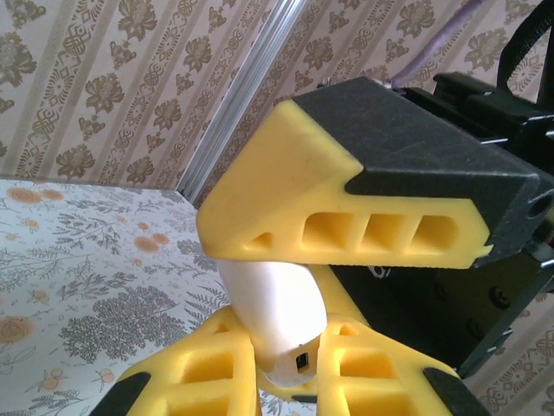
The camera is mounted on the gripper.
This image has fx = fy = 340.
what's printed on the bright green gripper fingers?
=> the fingers are yellow and black, not green
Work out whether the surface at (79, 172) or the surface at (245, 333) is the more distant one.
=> The surface at (79, 172).
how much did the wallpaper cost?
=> i can't tell the wallpaper's price from a photo.
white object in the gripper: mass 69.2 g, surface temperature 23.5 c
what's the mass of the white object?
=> 69.2 g
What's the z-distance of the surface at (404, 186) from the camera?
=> 62 millimetres.
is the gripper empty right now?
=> no, it's holding a smooth white object.
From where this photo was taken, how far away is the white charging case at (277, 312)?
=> 73 millimetres.
